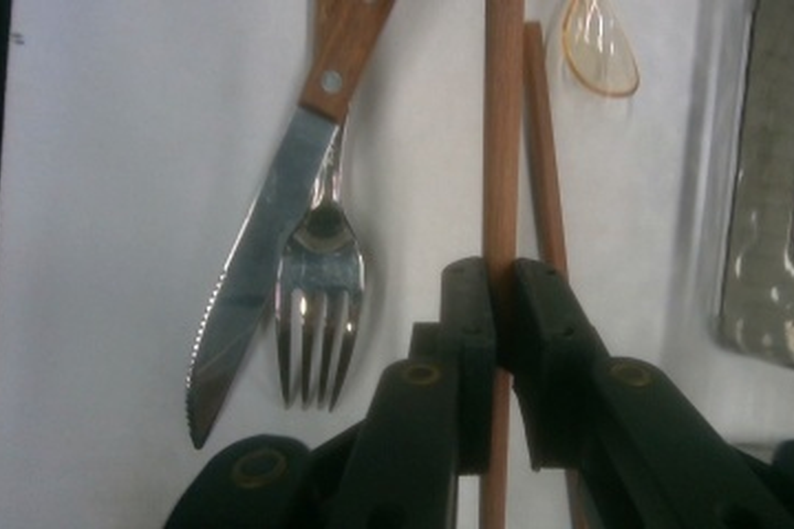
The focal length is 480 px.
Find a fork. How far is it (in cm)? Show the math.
Location: (320, 270)
Edge pixels: (305, 406), (340, 129)
Span in the image = sqrt((340 - 305)^2 + (406 - 129)^2) = 279 px
Real span: about 8.7 cm
Depth = focal length * real span / span in the image = 480 * 8.7 / 279 = 15.0 cm
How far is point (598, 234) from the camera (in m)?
0.179
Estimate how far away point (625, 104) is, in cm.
17.9
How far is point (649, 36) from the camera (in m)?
0.180
